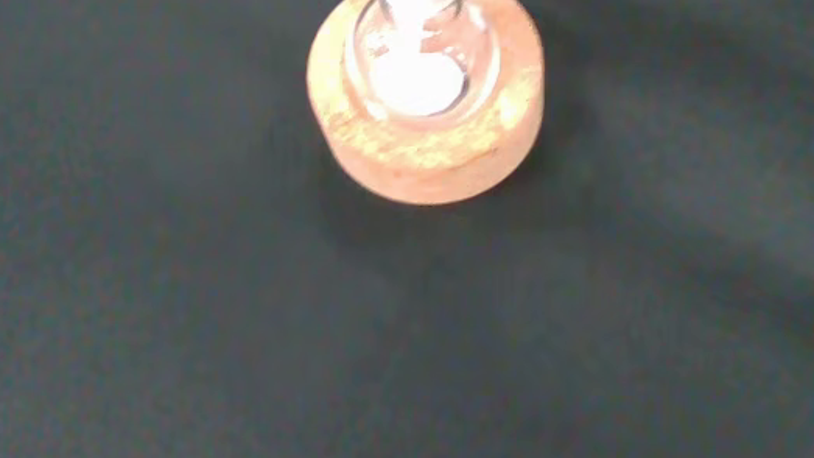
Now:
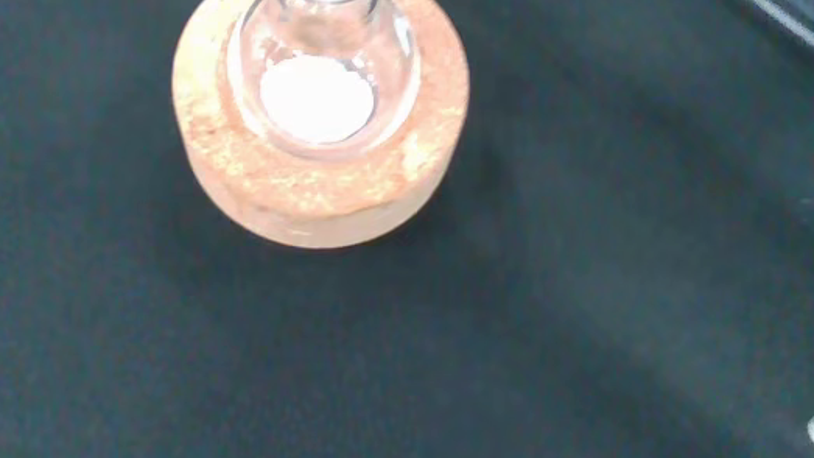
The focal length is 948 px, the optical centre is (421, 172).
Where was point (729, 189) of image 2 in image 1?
[791, 89]
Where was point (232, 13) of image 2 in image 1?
[344, 33]
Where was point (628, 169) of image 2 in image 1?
[697, 90]
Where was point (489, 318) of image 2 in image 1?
[599, 233]
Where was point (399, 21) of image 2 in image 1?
[473, 9]
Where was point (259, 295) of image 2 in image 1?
[408, 248]
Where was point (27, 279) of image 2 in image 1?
[232, 267]
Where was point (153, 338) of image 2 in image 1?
[334, 295]
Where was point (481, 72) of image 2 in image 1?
[551, 36]
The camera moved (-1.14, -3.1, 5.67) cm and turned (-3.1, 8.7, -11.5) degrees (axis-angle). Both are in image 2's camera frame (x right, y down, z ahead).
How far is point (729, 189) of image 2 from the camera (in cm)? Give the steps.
Same point in image 1: (791, 89)
Lens distortion: small
With the camera's turn undone = (791, 89) rotated by (3.1, -8.7, 11.5) degrees = (649, 101)
Disparity in y = 101 - 189 = -88 px
Pixels from centre = 101 - 172 = -71 px
Depth = (focal length * move down - pixels from centre * move ahead) / disparity = (948 * (-3.1) - (-71) * 5.67) / (-88) = (-2938.8 - (-402.57)) / (-88) = -2536.23 / (-88) = 28.8 cm
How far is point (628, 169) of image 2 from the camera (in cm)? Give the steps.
Same point in image 1: (697, 90)
Lens distortion: small
With the camera's turn undone = (697, 90) rotated by (3.1, -8.7, 11.5) degrees = (564, 83)
Disparity in y = 83 - 169 = -86 px
Pixels from centre = 83 - 172 = -89 px
Depth = (focal length * move down - pixels from centre * move ahead) / disparity = (948 * (-3.1) - (-89) * 5.67) / (-86) = (-2938.8 - (-504.63)) / (-86) = -2434.17 / (-86) = 28.3 cm
